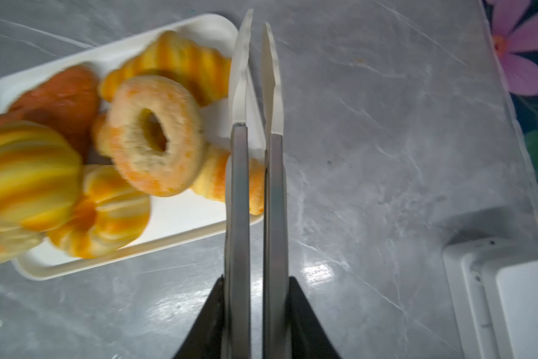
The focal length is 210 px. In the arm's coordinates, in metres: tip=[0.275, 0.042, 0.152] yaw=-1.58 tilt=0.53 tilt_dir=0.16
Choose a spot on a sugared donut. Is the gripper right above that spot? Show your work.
Sugared donut: pixel (160, 169)
Going straight down, the gripper lands at: (253, 287)
Gap right in the picture ≈ -0.085 m
Gap up in the picture ≈ 0.055 m
Picture right, in the arm's axes = (cos(yaw), sin(yaw)) = (cos(-1.58), sin(-1.58)) = (-0.009, -1.000)
Picture up, in the arm's axes = (-sin(yaw), cos(yaw)) = (1.000, -0.009)
Move = gap right · picture right + gap up · picture up = -0.085 · (-0.009, -1.000) + 0.055 · (1.000, -0.009) = (0.056, 0.085) m
New position = tip + move = (0.275, 0.042) + (0.056, 0.085) = (0.331, 0.127) m
Length of the move = √(0.056² + 0.085²) = 0.102 m
Lined up (within 0.02 m)? 0.102 ≥ 0.02, so no
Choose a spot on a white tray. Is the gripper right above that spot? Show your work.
White tray: pixel (187, 218)
Going straight down, the gripper lands at: (253, 287)
Gap right in the picture ≈ -0.089 m
Gap up in the picture ≈ 0.006 m
Picture right, in the arm's axes = (cos(yaw), sin(yaw)) = (cos(-1.58), sin(-1.58)) = (-0.009, -1.000)
Picture up, in the arm's axes = (-sin(yaw), cos(yaw)) = (1.000, -0.009)
Move = gap right · picture right + gap up · picture up = -0.089 · (-0.009, -1.000) + 0.006 · (1.000, -0.009) = (0.007, 0.089) m
New position = tip + move = (0.275, 0.042) + (0.007, 0.089) = (0.282, 0.131) m
Length of the move = √(0.007² + 0.089²) = 0.089 m
Lined up (within 0.02 m)? 0.089 ≥ 0.02, so no
